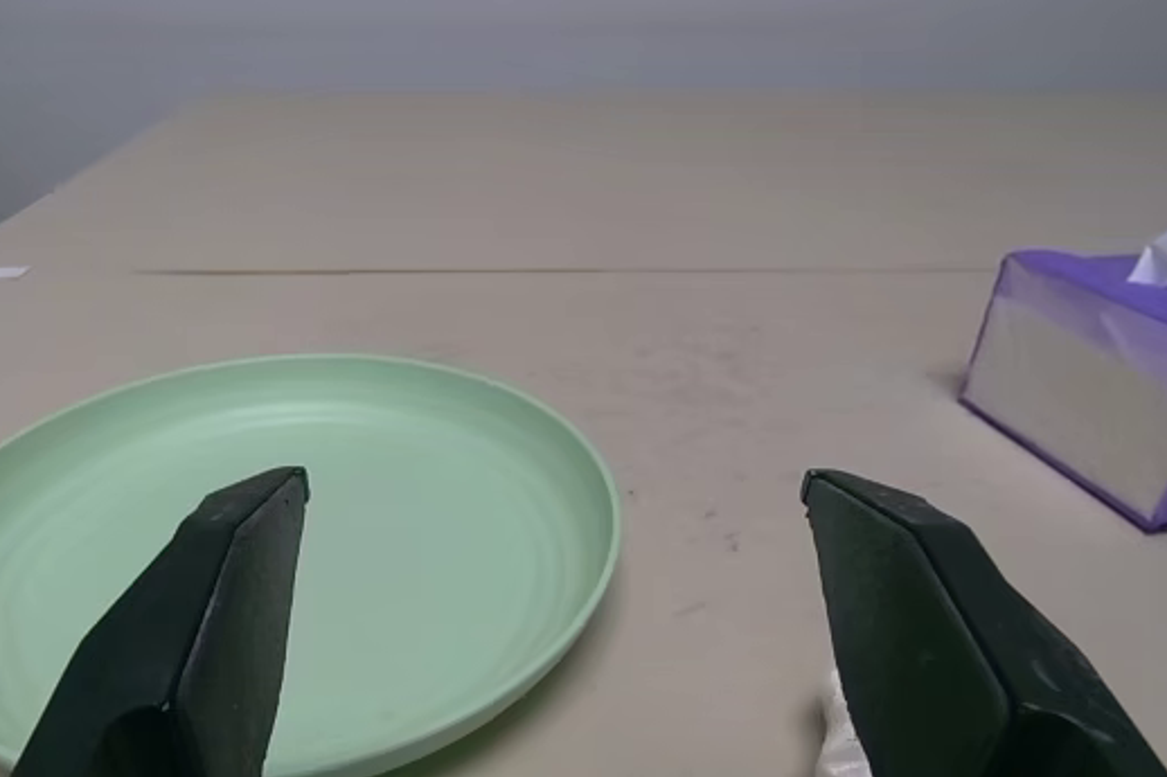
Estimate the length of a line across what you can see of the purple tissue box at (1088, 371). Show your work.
Physical span ≈ 8.0 cm
Opposite edges: (1088, 257), (1088, 489)
Span in the image = 489 − 257 = 232 px
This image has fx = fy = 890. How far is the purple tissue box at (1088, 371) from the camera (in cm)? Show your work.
Distance = focal length × physical span / span in the image = 890 × 8.0 / 232 = 30.7 cm
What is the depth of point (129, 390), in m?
0.315
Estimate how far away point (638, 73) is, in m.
1.125
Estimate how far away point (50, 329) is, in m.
0.433
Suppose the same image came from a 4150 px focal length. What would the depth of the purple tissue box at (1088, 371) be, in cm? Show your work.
Distance = focal length × physical span / span in the image = 4150 × 8.0 / 232 = 143.1 cm
